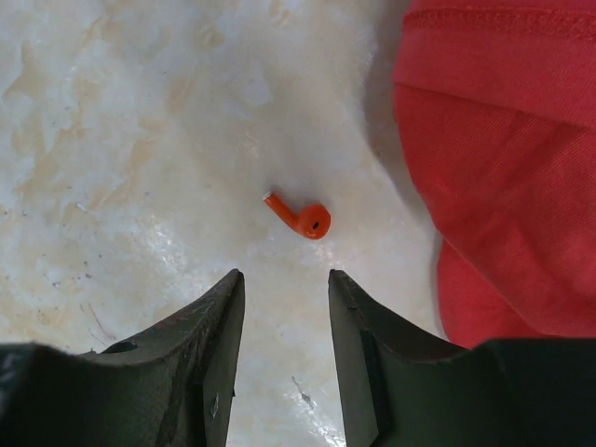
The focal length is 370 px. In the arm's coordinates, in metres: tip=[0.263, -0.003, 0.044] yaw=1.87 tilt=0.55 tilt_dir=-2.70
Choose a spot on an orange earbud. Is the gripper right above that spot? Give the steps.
Orange earbud: at (311, 223)
Going straight down, the gripper lands at: (295, 245)
Gap right in the picture ~ 0.008 m
Gap up in the picture ~ 0.015 m
Picture right, in the arm's axes = (cos(yaw), sin(yaw)) = (cos(1.87), sin(1.87)) = (-0.295, 0.956)
Picture up, in the arm's axes = (-sin(yaw), cos(yaw)) = (-0.956, -0.295)
Move = gap right * picture right + gap up * picture up = 0.008 * (-0.295, 0.956) + 0.015 * (-0.956, -0.295) = (-0.017, 0.003) m
Goal = tip + move = (0.263, -0.003) + (-0.017, 0.003) = (0.246, 0.000) m
Length of the move = sqrt((-0.017)**2 + 0.003**2) = 0.017 m
Lined up (within 0.02 m)? 0.017 < 0.02, so yes
